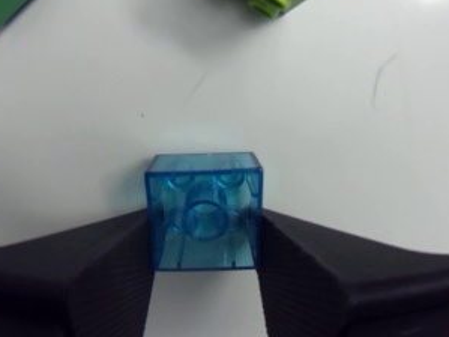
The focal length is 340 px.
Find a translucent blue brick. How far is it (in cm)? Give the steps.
Pixel: (204, 187)
Edges: (150, 213), (261, 209)
Size in pixels = sqrt((261 - 150)^2 + (213 - 209)^2) = 111 px
Real size: about 3.0 cm
Depth = focal length * real size / size in pixels = 340 * 3.0 / 111 = 9.2 cm
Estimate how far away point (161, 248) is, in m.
0.091
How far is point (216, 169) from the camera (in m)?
0.091
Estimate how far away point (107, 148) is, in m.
0.112
